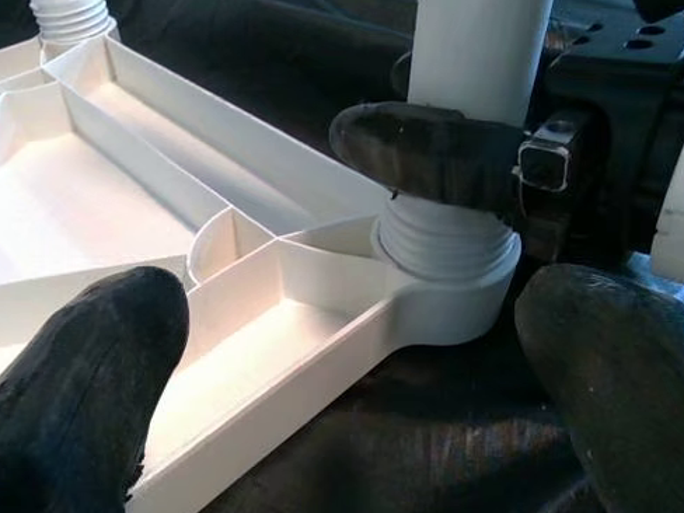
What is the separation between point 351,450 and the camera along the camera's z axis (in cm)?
19.3

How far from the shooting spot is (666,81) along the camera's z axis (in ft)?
0.435

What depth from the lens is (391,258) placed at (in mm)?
205

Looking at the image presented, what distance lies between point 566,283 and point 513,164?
65 mm

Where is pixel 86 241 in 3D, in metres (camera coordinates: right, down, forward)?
(-0.117, -0.007, 0.251)

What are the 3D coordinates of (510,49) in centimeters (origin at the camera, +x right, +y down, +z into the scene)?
(4.4, -5.5, 15.1)

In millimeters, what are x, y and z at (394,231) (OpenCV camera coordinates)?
(18, -9, 200)

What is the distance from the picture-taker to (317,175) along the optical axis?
25.8 centimetres

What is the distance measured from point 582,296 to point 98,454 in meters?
0.070

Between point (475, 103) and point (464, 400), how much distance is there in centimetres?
10.5

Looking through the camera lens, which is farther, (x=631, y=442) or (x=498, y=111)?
(x=498, y=111)

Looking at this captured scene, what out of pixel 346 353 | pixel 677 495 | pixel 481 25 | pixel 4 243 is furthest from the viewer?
pixel 4 243

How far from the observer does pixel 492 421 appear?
20.1 centimetres

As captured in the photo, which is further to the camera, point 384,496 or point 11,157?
point 11,157

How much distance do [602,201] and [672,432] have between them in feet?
0.312

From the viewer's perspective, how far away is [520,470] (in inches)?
7.51

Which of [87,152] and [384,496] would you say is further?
[87,152]

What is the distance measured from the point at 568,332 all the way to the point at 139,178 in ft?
0.803

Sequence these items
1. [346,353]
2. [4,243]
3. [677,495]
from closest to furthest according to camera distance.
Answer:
[677,495], [346,353], [4,243]

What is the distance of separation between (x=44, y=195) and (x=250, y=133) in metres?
0.111

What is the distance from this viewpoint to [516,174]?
14.7 cm

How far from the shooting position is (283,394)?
0.177m

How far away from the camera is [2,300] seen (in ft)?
0.669
